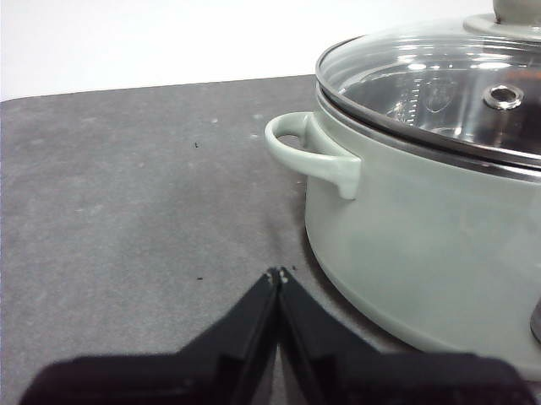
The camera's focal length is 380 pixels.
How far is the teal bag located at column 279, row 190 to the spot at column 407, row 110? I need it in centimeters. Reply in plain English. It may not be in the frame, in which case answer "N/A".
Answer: N/A
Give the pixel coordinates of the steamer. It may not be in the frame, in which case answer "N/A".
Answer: column 406, row 253
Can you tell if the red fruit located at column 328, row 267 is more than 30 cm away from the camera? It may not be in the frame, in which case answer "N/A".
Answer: N/A
